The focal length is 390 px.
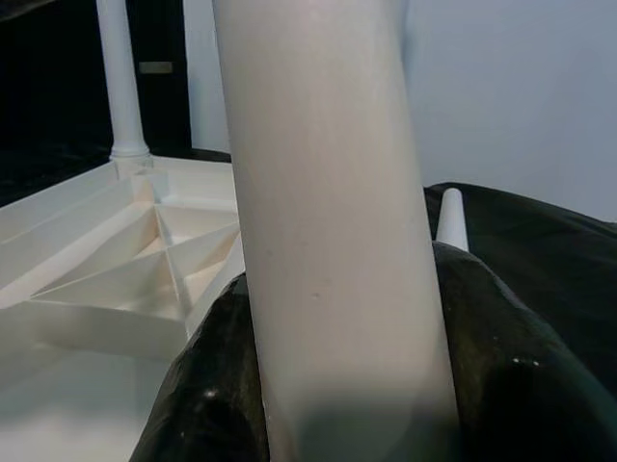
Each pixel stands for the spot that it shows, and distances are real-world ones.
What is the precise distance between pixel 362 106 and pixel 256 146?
0.059 feet

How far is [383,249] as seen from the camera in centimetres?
6.1

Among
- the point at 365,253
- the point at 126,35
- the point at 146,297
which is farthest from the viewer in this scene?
the point at 126,35

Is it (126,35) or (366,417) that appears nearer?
(366,417)

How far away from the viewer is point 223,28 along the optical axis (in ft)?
0.22

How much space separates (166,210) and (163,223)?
1.5cm

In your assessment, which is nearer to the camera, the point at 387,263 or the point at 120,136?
the point at 387,263

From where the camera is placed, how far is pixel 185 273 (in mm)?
322

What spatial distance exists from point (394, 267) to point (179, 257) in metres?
0.29

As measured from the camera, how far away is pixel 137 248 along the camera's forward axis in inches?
13.68

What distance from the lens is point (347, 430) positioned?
60 mm

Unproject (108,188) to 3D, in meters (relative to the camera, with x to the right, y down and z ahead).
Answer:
(-0.206, -0.040, 0.398)

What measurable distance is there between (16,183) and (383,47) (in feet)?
1.51

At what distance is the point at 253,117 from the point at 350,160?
0.02 m

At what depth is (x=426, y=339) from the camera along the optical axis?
0.06 metres

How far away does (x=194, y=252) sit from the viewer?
0.33 m

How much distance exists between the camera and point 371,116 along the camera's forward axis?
0.06 metres

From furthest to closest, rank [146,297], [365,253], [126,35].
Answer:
1. [126,35]
2. [146,297]
3. [365,253]

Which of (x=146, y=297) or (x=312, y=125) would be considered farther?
(x=146, y=297)

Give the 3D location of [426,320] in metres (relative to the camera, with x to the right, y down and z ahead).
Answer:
(0.019, 0.015, 0.063)

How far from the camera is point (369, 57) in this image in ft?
0.21

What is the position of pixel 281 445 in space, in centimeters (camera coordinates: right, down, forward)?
(-0.5, 3.6, 6.4)

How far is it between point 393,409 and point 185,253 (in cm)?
29.1
